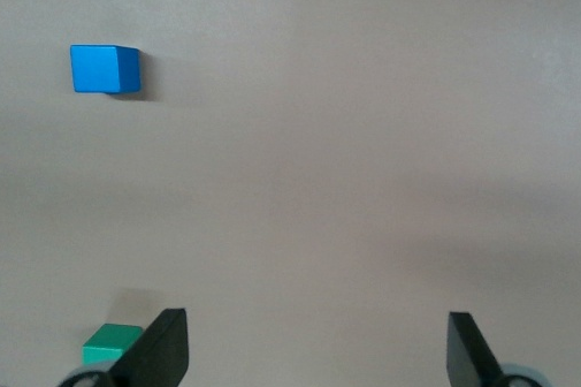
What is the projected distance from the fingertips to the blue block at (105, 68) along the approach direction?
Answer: 31.5 centimeters
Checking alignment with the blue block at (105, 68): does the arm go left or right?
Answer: left
